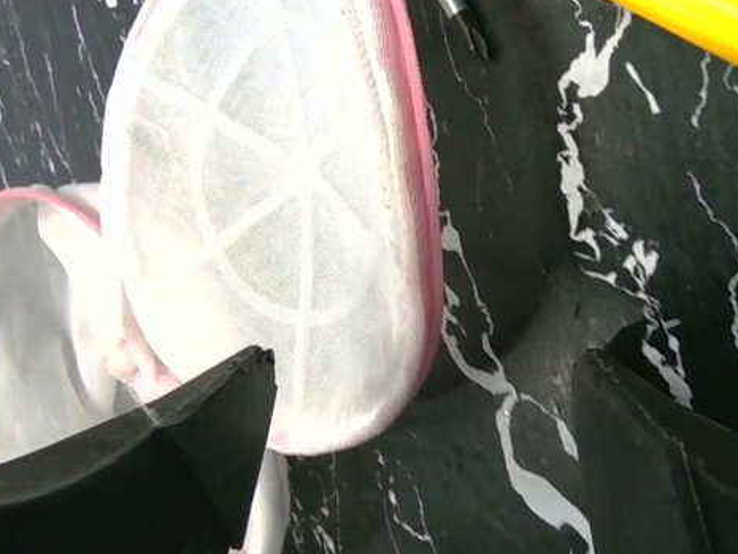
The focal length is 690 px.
the spot at (383, 343) z-depth (centimeters)	16.3
the spot at (221, 543) or the spot at (507, 119) in front	spot at (221, 543)
spatial distance the spot at (464, 543) to the spot at (221, 543) (centimeters)	10.3
depth reading for the spot at (464, 543) (centimeters)	19.9
farther object (the spot at (259, 332) | the spot at (413, 137))	spot at (259, 332)
